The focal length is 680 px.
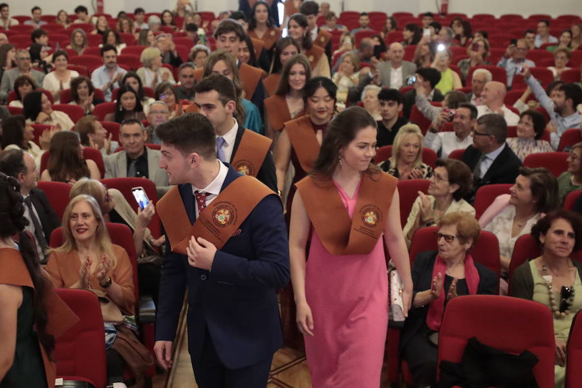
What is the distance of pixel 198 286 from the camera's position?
2219 mm

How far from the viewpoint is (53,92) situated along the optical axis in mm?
7013

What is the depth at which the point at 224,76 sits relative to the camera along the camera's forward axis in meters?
3.26

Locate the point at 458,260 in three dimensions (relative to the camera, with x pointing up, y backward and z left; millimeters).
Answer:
(-312, -3237, -783)

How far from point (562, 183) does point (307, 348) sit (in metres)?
2.46

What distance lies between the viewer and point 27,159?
3.59 m

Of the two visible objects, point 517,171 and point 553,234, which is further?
point 517,171

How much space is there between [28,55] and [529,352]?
647cm

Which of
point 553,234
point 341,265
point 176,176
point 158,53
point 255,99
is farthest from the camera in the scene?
point 158,53

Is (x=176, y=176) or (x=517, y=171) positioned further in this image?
(x=517, y=171)

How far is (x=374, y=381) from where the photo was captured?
257 cm

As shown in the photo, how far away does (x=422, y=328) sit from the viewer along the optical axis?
319cm

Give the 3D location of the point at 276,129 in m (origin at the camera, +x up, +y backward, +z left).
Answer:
(0.41, -4.31, 0.09)

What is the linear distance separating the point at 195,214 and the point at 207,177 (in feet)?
0.50

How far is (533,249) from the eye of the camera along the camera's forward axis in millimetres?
3390

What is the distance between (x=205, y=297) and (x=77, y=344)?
2.36 feet

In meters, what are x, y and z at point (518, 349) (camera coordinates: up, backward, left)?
(-0.61, -2.73, -0.89)

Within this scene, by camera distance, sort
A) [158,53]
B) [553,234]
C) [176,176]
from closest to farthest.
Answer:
[176,176], [553,234], [158,53]

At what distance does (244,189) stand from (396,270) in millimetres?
936

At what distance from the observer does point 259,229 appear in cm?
216

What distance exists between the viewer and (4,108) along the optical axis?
557 cm

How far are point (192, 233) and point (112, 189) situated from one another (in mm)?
1683
